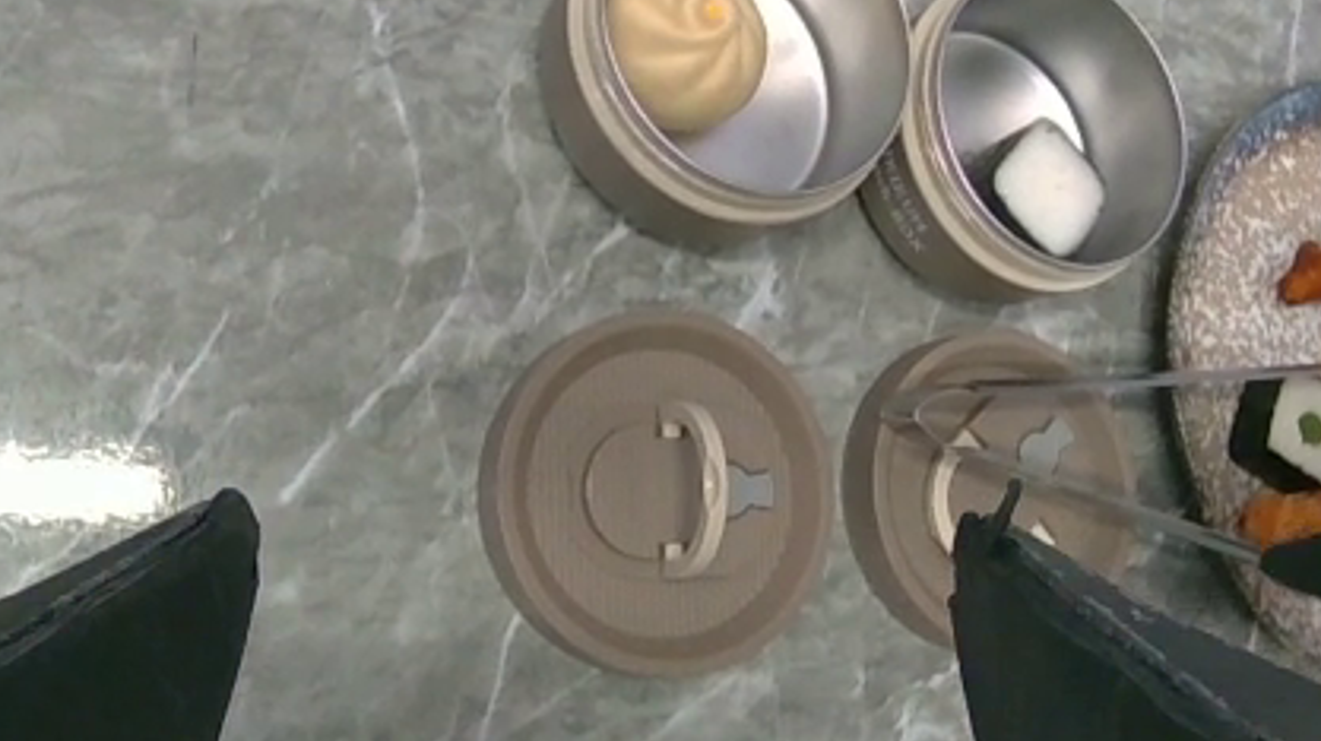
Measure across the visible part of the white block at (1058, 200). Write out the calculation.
Physical size ≈ 4.4 cm
Edges: (1011, 144), (1088, 236)
Apparent size = √((1088 − 1011)² + (236 − 144)²) = 120 px
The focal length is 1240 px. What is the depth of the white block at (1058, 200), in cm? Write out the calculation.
Depth = focal length × physical size / apparent size = 1240 × 4.4 / 120 = 45.5 cm
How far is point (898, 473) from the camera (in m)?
0.43
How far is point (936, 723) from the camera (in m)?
0.43
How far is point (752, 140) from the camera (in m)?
0.43
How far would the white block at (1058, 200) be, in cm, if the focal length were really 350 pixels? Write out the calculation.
Depth = focal length × physical size / apparent size = 350 × 4.4 / 120 = 12.8 cm
